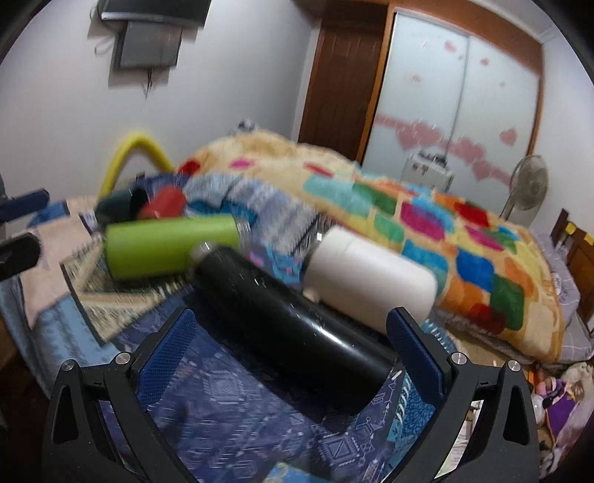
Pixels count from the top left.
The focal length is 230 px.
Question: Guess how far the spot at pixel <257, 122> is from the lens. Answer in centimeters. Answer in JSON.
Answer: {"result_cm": 201.6}

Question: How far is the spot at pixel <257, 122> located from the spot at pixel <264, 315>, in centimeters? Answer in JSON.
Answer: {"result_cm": 226.6}

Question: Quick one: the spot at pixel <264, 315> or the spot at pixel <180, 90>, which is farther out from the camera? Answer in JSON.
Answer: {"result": "spot at pixel <180, 90>"}

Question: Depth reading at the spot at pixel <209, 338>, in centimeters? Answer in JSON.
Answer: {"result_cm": 19.8}

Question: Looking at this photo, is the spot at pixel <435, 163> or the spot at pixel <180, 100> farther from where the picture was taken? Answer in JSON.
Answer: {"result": "spot at pixel <435, 163>"}

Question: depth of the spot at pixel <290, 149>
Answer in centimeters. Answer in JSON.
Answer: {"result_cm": 85.7}

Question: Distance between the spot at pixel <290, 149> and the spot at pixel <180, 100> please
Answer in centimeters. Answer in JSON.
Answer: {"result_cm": 98.7}

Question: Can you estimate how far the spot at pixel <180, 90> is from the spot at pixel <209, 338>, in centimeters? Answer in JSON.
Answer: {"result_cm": 159.1}

